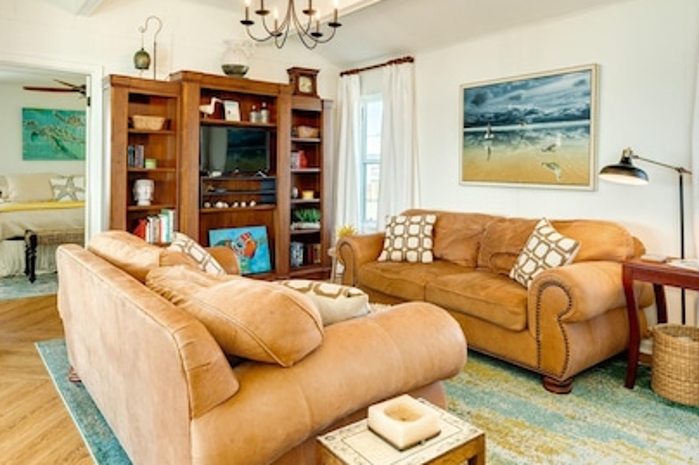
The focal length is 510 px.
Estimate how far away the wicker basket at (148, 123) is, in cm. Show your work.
Edge pixels: (131, 122), (165, 123)
Physical span ~ 29.2 cm
Span in pixels = sqrt((165 - 131)**2 + (123 - 122)**2) = 34 px
Distance from the camera = focal length * physical span / span in pixels = 510 * 29.2 / 34 = 438.0 cm
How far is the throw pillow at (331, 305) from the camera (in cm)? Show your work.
Edge pixels: (284, 285), (367, 294)
Physical span ~ 30.8 cm
Span in pixels = sqrt((367 - 284)**2 + (294 - 285)**2) = 83 px
Distance from the camera = focal length * physical span / span in pixels = 510 * 30.8 / 83 = 189.3 cm
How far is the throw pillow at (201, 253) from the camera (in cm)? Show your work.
Edge pixels: (172, 237), (225, 274)
Physical span ~ 32.2 cm
Span in pixels = sqrt((225 - 172)**2 + (274 - 237)**2) = 65 px
Distance from the camera = focal length * physical span / span in pixels = 510 * 32.2 / 65 = 252.6 cm
